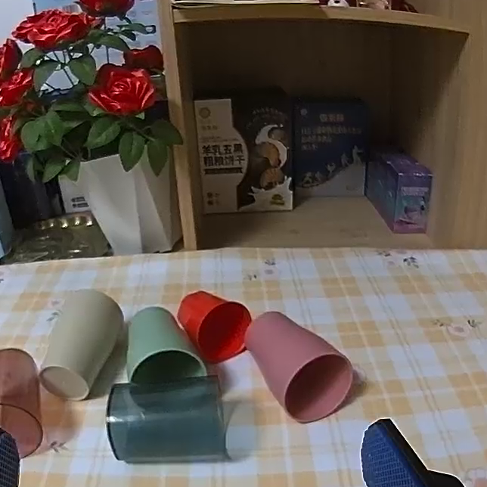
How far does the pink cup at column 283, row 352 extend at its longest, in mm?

118 mm

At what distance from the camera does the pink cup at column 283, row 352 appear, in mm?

402 mm

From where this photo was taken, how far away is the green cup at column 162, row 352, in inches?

17.2 in

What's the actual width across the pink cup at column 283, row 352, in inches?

2.5 in

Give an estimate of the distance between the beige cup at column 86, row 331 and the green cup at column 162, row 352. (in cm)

8.5 cm

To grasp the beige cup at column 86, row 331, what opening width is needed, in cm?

6.4 cm

